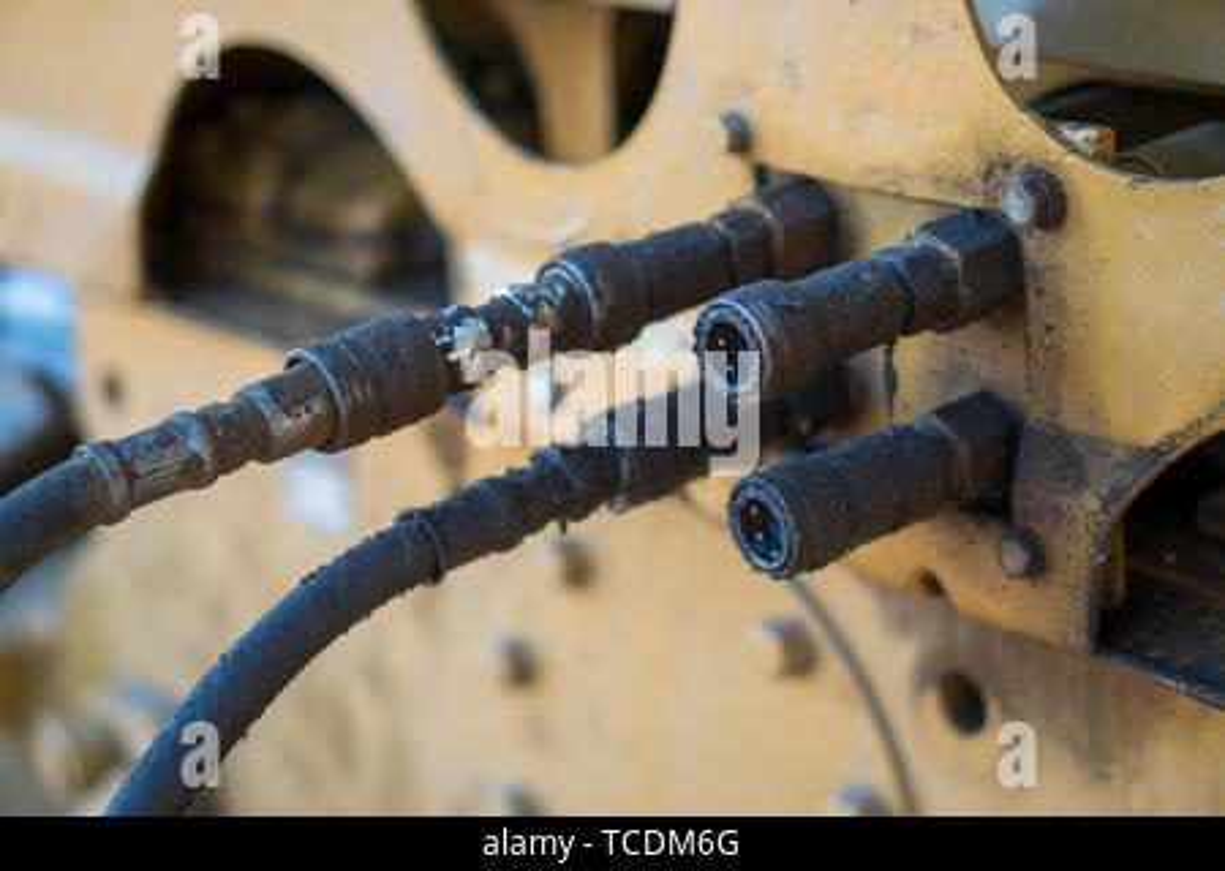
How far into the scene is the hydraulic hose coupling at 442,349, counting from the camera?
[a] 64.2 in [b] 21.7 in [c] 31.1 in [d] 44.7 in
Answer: c
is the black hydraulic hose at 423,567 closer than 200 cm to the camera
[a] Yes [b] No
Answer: a
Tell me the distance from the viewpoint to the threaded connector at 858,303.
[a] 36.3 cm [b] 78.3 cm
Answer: b
